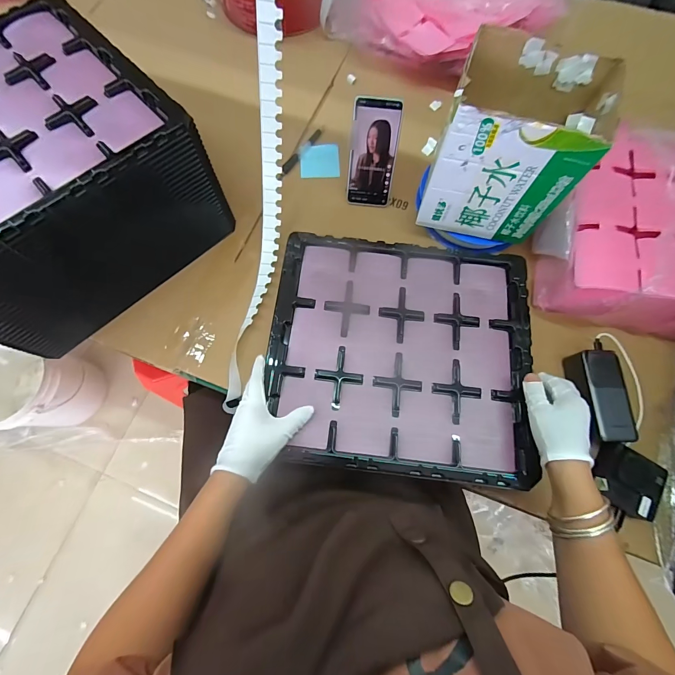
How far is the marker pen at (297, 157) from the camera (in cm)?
66.4
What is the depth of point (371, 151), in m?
0.57
